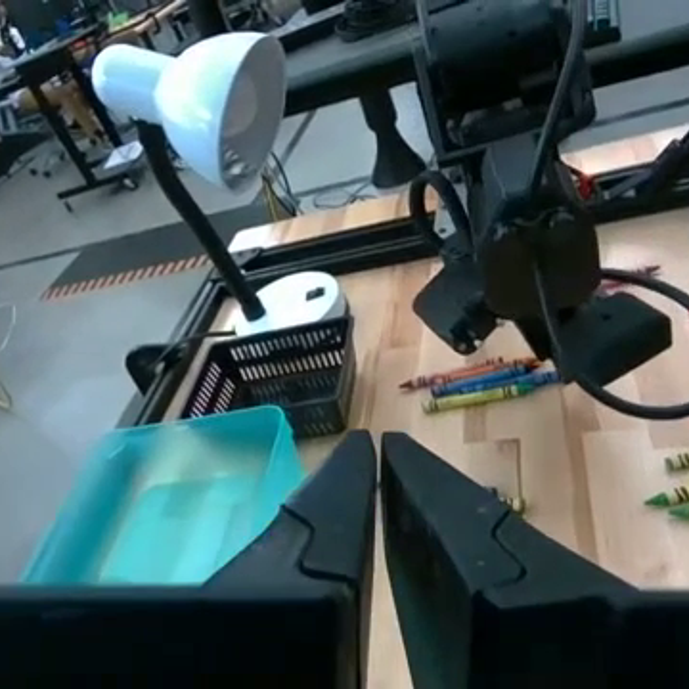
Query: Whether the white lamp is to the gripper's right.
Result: Nope
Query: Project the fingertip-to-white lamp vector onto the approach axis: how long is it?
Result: 413 mm
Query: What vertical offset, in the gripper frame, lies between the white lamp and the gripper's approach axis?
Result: Up: 79 mm
